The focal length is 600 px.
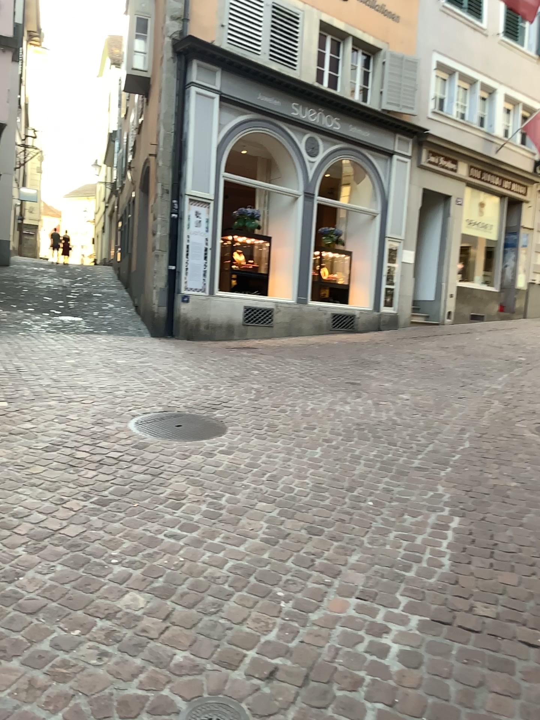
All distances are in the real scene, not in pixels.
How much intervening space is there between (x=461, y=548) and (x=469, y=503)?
583 mm

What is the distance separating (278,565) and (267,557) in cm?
8

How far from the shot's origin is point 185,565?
248 centimetres

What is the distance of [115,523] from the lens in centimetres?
278

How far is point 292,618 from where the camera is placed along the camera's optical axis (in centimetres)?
219

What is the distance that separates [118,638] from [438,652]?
3.55 ft

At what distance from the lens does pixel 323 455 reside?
4.04 metres

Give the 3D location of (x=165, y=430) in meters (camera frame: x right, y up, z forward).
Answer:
(-0.72, -0.55, 4.22)

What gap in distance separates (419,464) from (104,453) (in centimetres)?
204

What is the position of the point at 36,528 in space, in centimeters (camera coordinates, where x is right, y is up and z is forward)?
(-103, -78, 266)

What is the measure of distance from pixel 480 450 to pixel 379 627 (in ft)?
8.07

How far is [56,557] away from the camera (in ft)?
8.03

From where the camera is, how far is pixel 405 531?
2.98 metres

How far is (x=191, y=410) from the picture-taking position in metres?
4.77

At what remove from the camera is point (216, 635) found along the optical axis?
2.06 m

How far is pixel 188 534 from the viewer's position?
9.02ft

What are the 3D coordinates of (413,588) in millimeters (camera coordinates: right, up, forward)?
(589, -961, 2443)

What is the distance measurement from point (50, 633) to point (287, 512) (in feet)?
4.54
